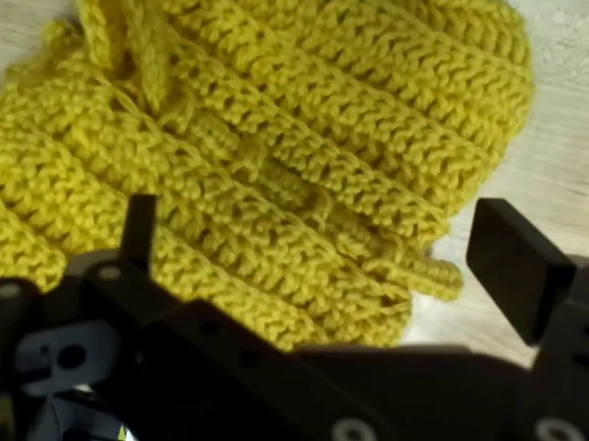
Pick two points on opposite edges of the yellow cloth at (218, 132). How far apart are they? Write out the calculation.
True size ≈ 15.6 cm
Opposite edges: (45, 36), (427, 248)
Apparent size = √((427 - 45)² + (248 - 36)²) = 437 px
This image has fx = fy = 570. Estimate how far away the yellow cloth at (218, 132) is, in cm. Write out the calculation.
Depth = focal length · true size / apparent size = 570 · 15.6 / 437 = 20.3 cm
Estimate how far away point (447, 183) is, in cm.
19.5
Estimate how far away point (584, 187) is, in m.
0.22
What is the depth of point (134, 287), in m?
0.11
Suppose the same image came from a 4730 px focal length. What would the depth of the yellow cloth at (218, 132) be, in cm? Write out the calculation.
Depth = focal length · true size / apparent size = 4730 · 15.6 / 437 = 168.9 cm
